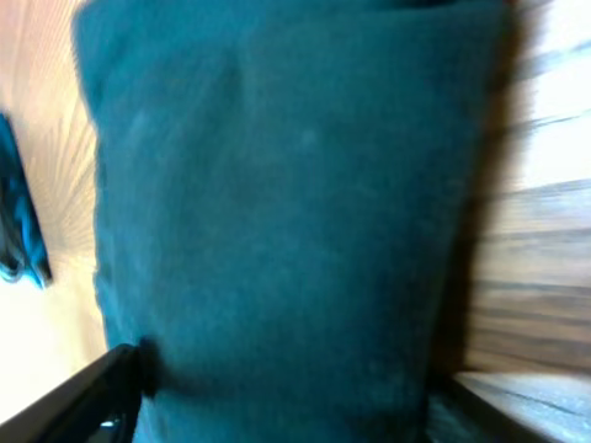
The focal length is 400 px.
For this image, determine the depth of the spot at pixel [564, 260]. I need it in inches. A rough figure will do. Write numbers in words. Three inches
What's the z-distance of the spot at pixel [447, 294] from the camera? I need it in inches. A rough figure will do. Write numbers in words. Three inches
What's the depth of the spot at pixel [512, 172] in this frame? I need it in inches. A rough figure will do. Write numbers in words. Three inches
Guess how far the spot at pixel [317, 358] is from the lens. I need it in inches. A rough figure will do. Write numbers in words. Three inches
